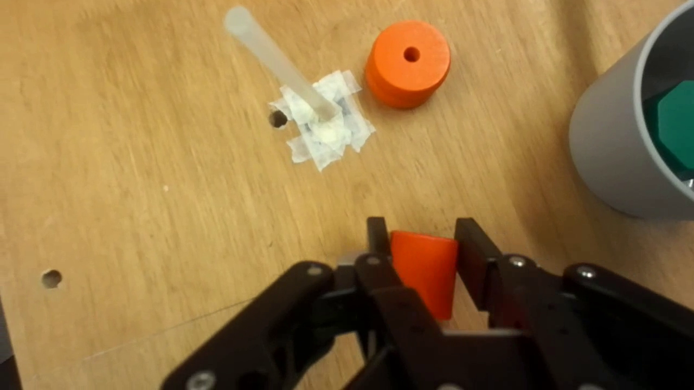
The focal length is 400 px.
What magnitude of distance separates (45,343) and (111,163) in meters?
0.089

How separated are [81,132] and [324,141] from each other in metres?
0.121

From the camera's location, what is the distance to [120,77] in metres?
0.201

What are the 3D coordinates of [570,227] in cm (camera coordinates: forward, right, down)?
(19.4, 10.8, 1.5)

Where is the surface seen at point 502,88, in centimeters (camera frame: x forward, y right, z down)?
(20.3, 7.8, -5.6)

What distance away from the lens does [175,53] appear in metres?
0.203

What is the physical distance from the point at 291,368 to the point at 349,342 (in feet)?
0.294

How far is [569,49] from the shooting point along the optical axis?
0.205 m

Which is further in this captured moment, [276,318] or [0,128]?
[0,128]

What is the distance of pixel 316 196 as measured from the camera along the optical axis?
19.5 cm

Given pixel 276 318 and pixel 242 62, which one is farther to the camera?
pixel 242 62

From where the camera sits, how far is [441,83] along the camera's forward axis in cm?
18.7

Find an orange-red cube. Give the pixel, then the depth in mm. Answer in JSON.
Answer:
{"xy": [425, 271], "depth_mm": 159}

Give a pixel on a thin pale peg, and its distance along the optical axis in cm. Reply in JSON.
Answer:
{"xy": [282, 71], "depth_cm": 13.4}

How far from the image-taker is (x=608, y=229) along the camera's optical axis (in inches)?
7.64

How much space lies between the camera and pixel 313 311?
4.38 inches

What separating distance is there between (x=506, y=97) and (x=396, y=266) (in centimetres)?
10.8

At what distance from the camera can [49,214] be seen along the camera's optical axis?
7.56 inches

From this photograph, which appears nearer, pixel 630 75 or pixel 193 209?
pixel 630 75
